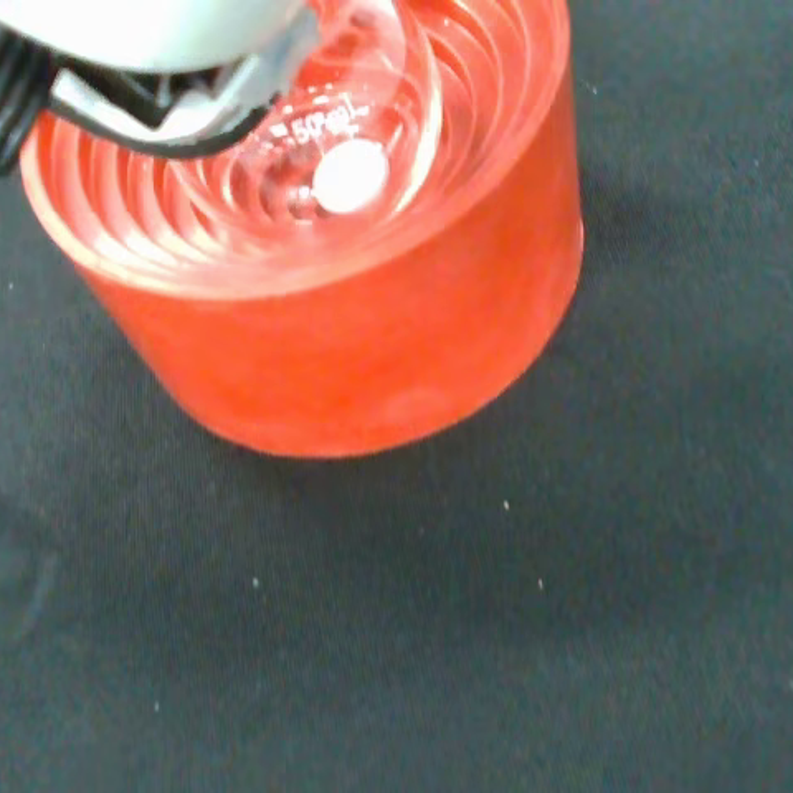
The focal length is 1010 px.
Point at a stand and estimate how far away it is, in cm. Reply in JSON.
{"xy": [354, 347], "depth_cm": 15.7}
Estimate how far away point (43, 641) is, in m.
0.179
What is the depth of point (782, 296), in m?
0.181
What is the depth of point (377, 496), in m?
0.178
